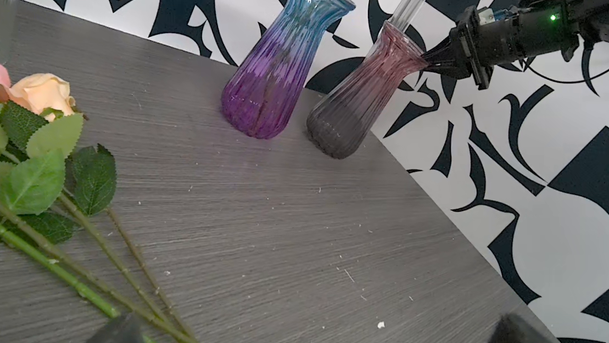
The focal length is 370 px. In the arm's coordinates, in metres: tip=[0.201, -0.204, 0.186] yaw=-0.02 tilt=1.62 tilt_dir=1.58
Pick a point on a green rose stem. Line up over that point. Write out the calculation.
Green rose stem: pixel (15, 242)
Where the gripper would land: below the image
Offset right in the image ≈ -0.124 m
Offset up in the image ≈ 0.133 m
Image right, in the arm's axes = (cos(yaw), sin(yaw)) = (cos(-0.02), sin(-0.02)) = (1.000, -0.020)
Image up, in the arm's axes = (-sin(yaw), cos(yaw)) = (0.020, 1.000)
Move = offset right × image right + offset up × image up = -0.124 × (1.000, -0.020) + 0.133 × (0.020, 1.000) = (-0.121, 0.135) m
Goal = tip + move = (0.201, -0.204) + (-0.121, 0.135) = (0.080, -0.069) m
Distance to move = √((-0.121)² + 0.135²) = 0.181 m
Lined up before the move (within 0.02 m)? 0.181 ≥ 0.02, so no
